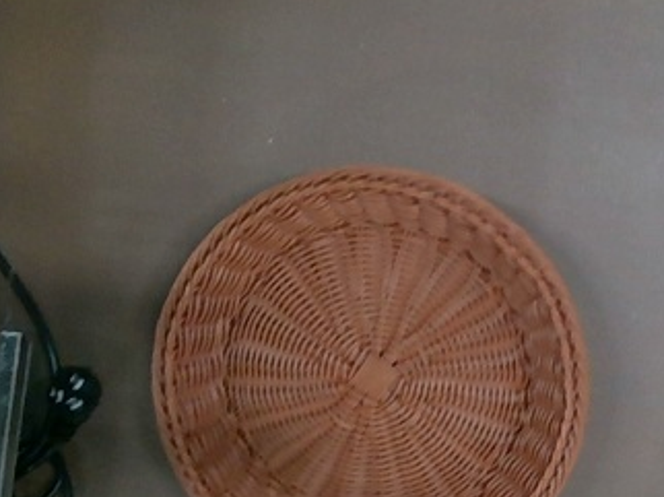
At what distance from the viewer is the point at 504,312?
54.5 centimetres

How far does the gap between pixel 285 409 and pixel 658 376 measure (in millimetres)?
271

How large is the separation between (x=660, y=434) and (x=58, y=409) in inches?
17.15

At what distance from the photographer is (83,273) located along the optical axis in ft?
2.018

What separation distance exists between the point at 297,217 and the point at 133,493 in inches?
10.00

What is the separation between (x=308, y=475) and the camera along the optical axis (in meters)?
0.577

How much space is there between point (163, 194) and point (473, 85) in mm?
232

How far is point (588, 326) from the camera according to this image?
0.553 metres

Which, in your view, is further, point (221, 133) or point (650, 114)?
point (221, 133)

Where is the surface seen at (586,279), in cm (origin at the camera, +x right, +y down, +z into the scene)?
(18.0, 2.1, 55.2)

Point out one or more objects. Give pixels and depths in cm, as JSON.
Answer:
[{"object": "round reddish-brown basket", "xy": [372, 378], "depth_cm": 56.3}]

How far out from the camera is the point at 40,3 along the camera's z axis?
610 mm

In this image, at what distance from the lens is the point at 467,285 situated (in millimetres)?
548

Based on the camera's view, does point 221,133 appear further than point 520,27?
Yes

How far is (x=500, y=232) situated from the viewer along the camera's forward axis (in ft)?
1.659

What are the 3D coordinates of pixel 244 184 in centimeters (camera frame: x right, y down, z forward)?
(-6.0, -4.3, 59.0)

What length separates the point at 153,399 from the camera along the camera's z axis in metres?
0.555
